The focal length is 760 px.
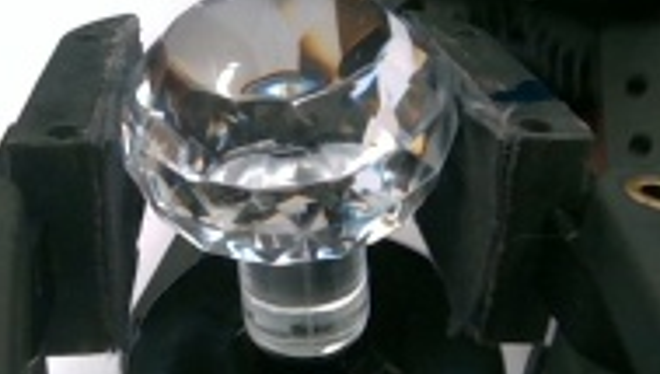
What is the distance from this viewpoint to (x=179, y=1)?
389 millimetres

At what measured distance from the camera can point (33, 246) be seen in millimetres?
78

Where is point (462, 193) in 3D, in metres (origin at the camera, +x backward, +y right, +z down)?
(-0.096, 0.016, 0.001)

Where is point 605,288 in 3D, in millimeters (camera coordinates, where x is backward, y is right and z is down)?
(-76, 26, 9)

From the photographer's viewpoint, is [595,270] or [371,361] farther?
[371,361]

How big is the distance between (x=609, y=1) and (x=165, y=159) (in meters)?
0.085

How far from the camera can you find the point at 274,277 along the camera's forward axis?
100 millimetres

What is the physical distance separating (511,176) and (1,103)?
0.963ft

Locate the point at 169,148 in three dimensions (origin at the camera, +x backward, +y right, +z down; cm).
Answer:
(-8.7, -1.9, -0.4)

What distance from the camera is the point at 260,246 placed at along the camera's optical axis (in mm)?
88

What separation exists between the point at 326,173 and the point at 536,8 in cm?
7.3

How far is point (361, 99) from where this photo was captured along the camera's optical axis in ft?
0.287

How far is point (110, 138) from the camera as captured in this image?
0.086m

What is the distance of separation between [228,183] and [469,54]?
0.041 m

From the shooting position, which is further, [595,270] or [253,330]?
[253,330]

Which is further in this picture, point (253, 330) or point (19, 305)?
point (253, 330)

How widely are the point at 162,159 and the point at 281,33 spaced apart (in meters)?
0.022

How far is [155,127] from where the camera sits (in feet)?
0.289

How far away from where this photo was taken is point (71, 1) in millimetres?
389

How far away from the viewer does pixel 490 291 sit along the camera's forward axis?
0.301 feet
